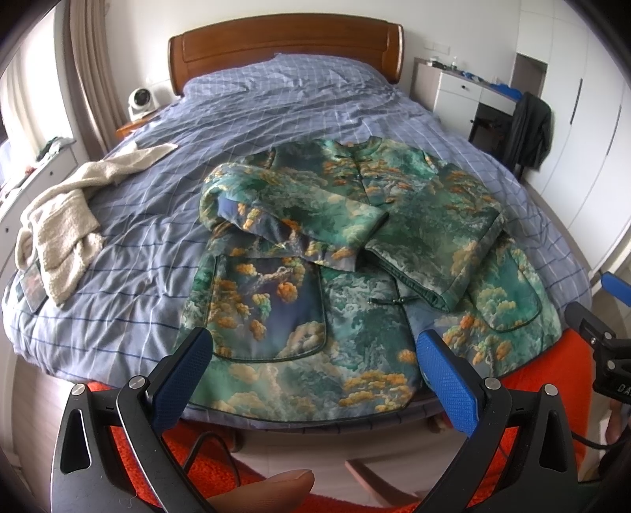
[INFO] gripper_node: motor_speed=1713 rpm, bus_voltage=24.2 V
> Estimate how far from the lens the point at [499, 290] is. Use mm. Leave out the unit.
274
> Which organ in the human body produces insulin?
The pancreas
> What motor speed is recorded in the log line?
The recorded motor speed is 1713 rpm.
> Estimate the distance from the camera to the bed near [276, 103]. Use mm. Leave out the unit.
954
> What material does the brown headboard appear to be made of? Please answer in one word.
Wood
> Tell me if the point at [115, 187] is farther away than the point at [216, 69]. Yes or no?
No
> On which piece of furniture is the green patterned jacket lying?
On the bed
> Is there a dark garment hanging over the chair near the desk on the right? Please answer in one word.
Yes
